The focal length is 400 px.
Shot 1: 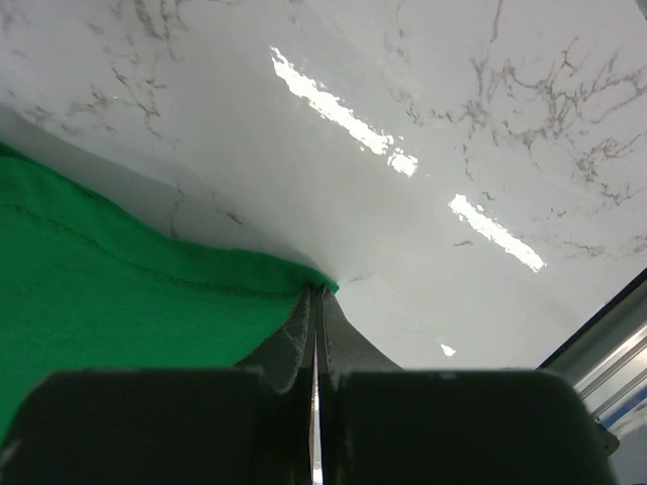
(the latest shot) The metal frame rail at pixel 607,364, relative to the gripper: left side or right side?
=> right
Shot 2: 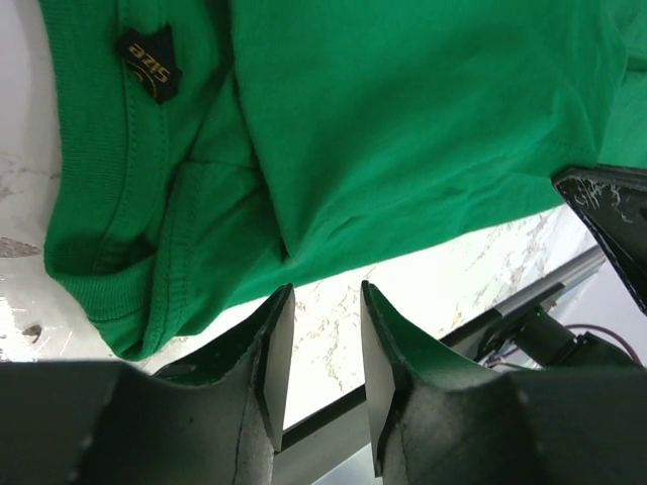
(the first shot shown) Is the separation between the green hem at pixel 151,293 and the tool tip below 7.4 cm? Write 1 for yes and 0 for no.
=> 1
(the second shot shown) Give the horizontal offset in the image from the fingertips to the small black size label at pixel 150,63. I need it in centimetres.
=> left 4.4
